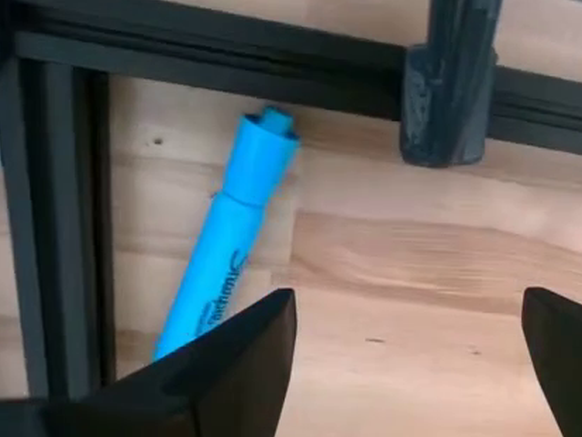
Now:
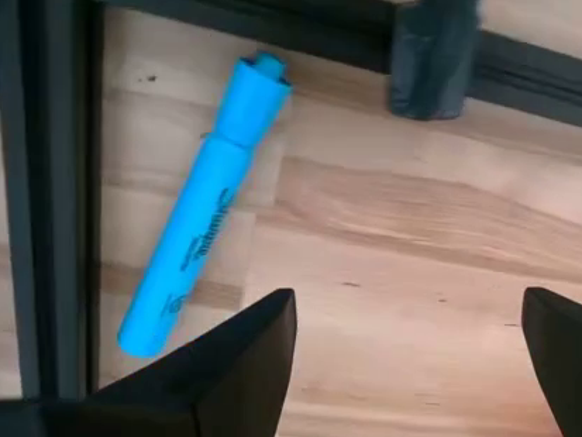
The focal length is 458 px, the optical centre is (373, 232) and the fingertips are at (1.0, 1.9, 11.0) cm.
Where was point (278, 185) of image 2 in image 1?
[293, 242]
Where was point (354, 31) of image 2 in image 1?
[362, 80]
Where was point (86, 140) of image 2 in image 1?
[94, 208]
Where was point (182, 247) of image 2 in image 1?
[195, 309]
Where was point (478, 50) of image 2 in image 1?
[495, 87]
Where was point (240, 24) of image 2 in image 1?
[242, 82]
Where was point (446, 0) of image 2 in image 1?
[456, 39]
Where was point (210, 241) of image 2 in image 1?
[224, 305]
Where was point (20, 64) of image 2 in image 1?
[22, 138]
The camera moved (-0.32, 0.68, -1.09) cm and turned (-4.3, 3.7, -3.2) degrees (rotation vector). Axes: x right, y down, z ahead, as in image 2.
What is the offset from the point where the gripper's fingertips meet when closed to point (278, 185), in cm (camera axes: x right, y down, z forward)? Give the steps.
Match in image 1: (293, 242)
Lens distortion: small
Corrected for the turn = (293, 242) rotated by (4.3, -3.7, 3.2) degrees = (263, 202)
Disparity in y = 202 - 185 = 17 px
Pixels from centre = 202 - 232 = -30 px
Depth = (focal length * move down - pixels from centre * move ahead) / disparity = (458 * 0.68 - (-30) * (-1.09)) / 17 = (311.44 - 32.7) / 17 = 278.74 / 17 = 16.4 cm
Right of the camera = (x - centre x) * depth / focal length = (278 - 373) * 16.4 / 458 = -3.4 cm
Down from the camera = (y - centre y) * depth / focal length = (185 - 232) * 16.4 / 458 = -1.7 cm
From the fingertips = (right, down, depth) - fingertips = (-3.4, -1.7, 16.4) - (1.0, 1.9, 11.0) = (-4.4, -3.6, 5.4) cm
Between the fingers? no
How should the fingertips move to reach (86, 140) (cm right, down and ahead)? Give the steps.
Match in image 1: (94, 208)
Lens distortion: small
Corrected for the turn = (94, 208) rotated by (4.3, -3.7, 3.2) degrees = (52, 154)
Disparity in x = 52 - 86 = -34 px
Pixels from centre = 52 - 373 = -321 px
Depth = (focal length * move right - pixels from centre * move ahead) / disparity = (458 * (-0.32) - (-321) * (-1.09)) / (-34) = (-146.56 - 349.89) / (-34) = -496.45 / (-34) = 14.6 cm
Right of the camera = (x - centre x) * depth / focal length = (86 - 373) * 14.6 / 458 = -9.1 cm
Down from the camera = (y - centre y) * depth / focal length = (140 - 232) * 14.6 / 458 = -2.9 cm
From the fingertips = (right, down, depth) - fingertips = (-9.1, -2.9, 14.6) - (1.0, 1.9, 11.0) = (-10.1, -4.8, 3.6) cm
Between the fingers? no
